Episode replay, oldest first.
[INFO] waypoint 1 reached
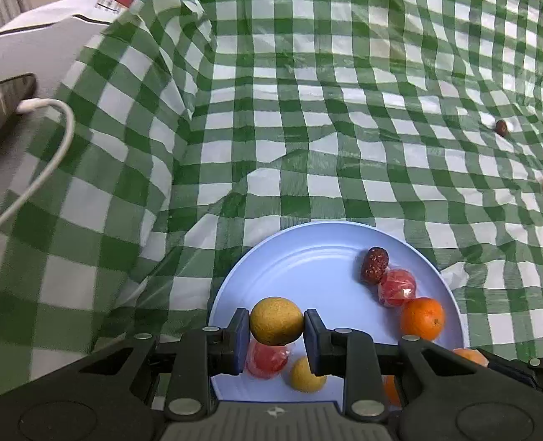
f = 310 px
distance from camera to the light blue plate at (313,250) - 256 mm
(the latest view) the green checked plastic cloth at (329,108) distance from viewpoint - 384 mm
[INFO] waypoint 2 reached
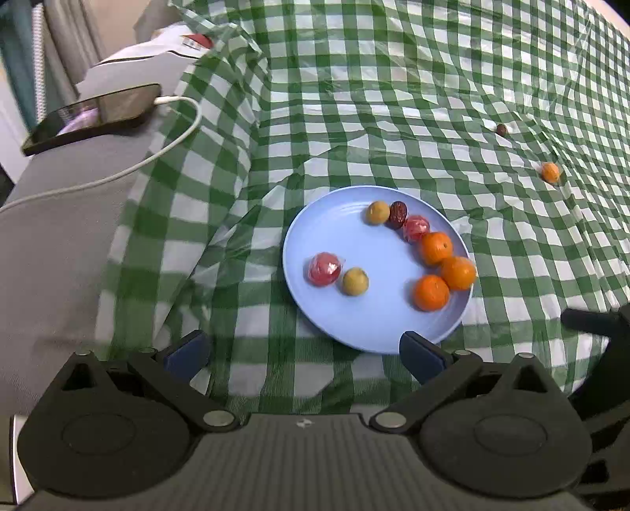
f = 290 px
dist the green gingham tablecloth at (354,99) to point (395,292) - 404 mm
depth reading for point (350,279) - 272 mm
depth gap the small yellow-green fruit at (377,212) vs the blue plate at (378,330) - 57 mm
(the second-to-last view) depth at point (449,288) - 224 mm
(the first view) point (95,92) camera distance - 217 mm
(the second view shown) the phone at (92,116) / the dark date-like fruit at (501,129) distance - 648 mm
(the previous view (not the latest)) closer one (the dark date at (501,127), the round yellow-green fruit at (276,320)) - the round yellow-green fruit
